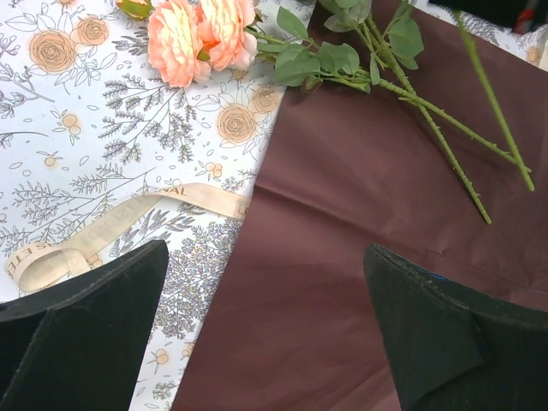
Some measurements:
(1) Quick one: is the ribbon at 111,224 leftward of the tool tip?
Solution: yes
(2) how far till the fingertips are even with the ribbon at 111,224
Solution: approx. 0.110 m
